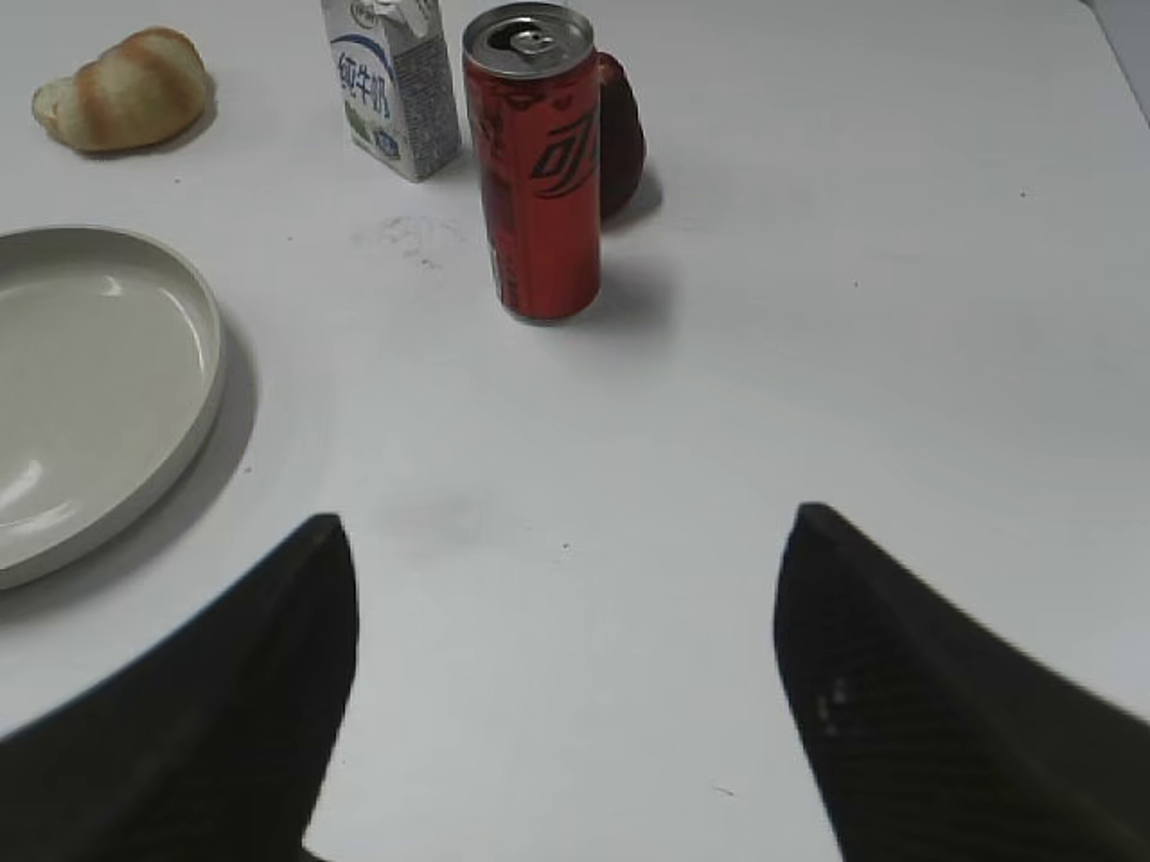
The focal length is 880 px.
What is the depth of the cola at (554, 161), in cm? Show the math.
Actual span ≈ 5.2 cm
Edge pixels: (478, 161), (599, 161)
Apparent span = 599 - 478 = 121 px
Distance = focal length · actual span / apparent span = 880 · 5.2 / 121 = 37.8 cm
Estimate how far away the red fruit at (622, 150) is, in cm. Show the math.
Actual span ≈ 7.2 cm
Edge pixels: (622, 65), (623, 207)
Apparent span = √((623 - 622)² + (207 - 65)²) = 142 px
Distance = focal length · actual span / apparent span = 880 · 7.2 / 142 = 44.6 cm
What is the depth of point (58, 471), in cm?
39.1
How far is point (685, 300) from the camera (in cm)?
44.9
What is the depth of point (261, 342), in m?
0.44
